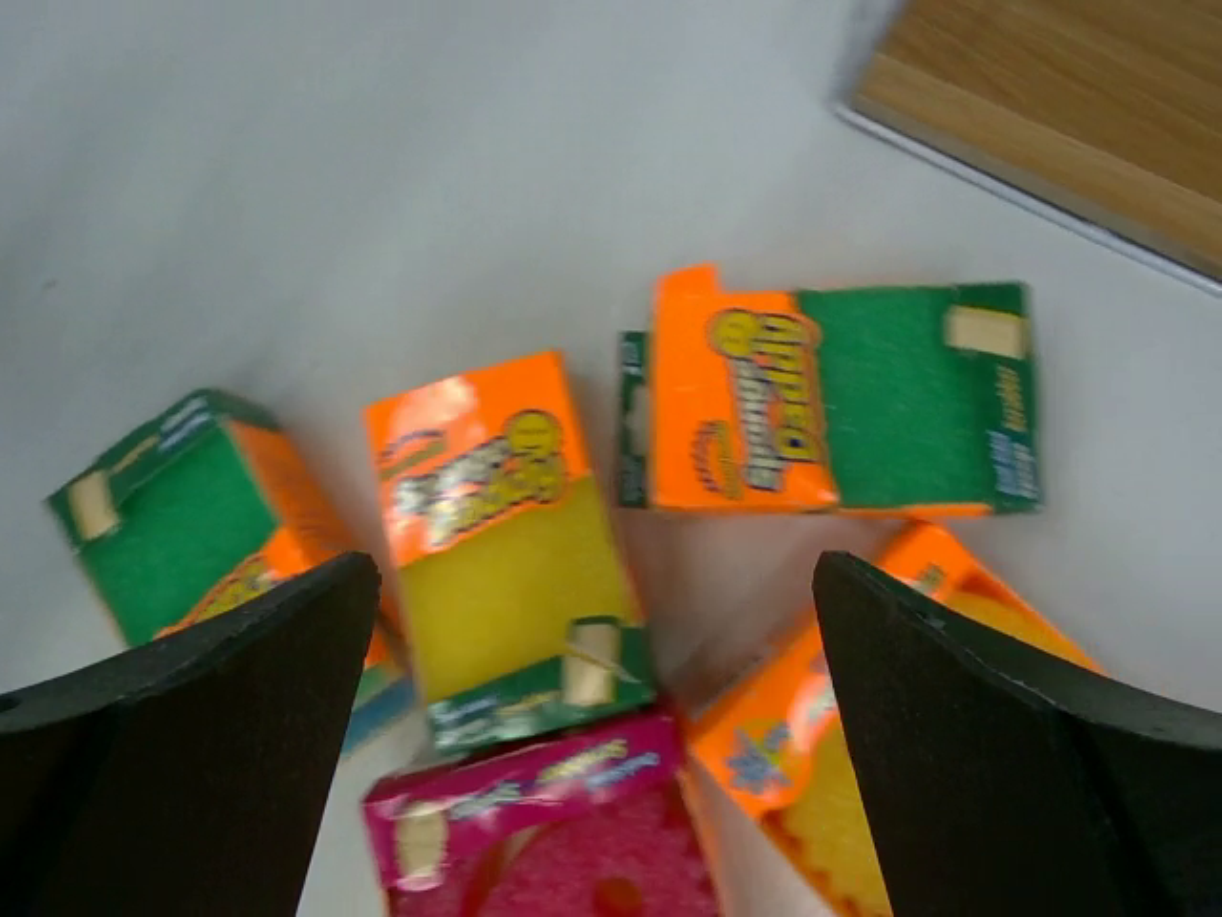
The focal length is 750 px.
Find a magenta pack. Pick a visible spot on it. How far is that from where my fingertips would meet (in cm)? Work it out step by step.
Where the fingertips would meet: pixel (592, 566), depth ~ 14.9 cm
Magenta pack: pixel (569, 826), depth ~ 22.6 cm
Ahead = object depth - fingertip depth = 22.6 - 14.9 = 7.7 cm
Right of the fingertips ~ -0.9 cm
Down from the fingertips ~ 9.0 cm
Straight-line distance = sqrt(ahead**2 + right**2 + down**2) = sqrt(7.7**2 + (-0.9)**2 + 9.0**2) = 11.9 cm
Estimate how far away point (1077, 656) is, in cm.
21.6
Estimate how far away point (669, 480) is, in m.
0.230
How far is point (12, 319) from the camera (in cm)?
32.8
